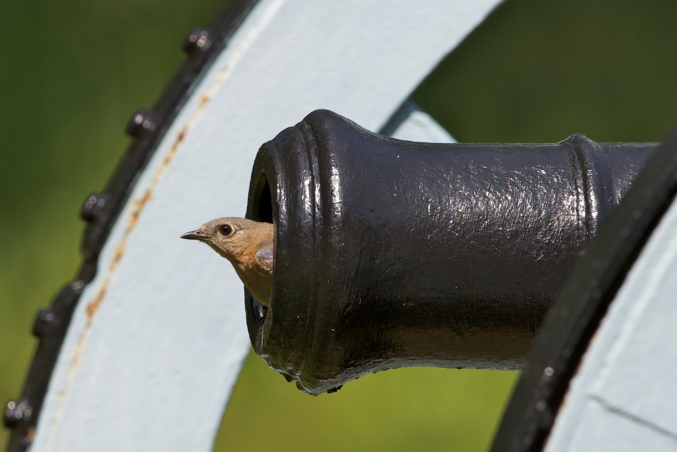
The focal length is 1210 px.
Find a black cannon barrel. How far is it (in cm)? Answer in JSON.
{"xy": [418, 246], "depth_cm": 61.2}
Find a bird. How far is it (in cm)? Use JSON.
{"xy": [242, 250], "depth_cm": 65.3}
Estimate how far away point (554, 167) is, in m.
0.629
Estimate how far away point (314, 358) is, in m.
0.612
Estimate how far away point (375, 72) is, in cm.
91.4
